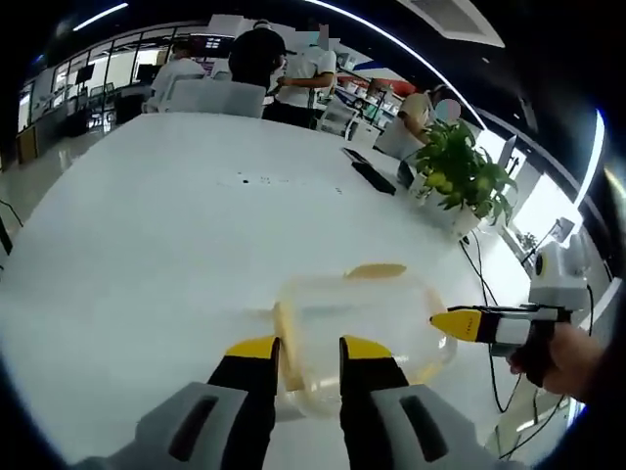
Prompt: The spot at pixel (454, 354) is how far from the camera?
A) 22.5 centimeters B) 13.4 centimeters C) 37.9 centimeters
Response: A) 22.5 centimeters

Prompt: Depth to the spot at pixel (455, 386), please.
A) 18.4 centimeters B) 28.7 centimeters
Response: A) 18.4 centimeters

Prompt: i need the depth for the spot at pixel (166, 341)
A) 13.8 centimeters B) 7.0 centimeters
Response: A) 13.8 centimeters

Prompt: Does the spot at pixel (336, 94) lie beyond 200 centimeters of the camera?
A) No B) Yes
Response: B) Yes

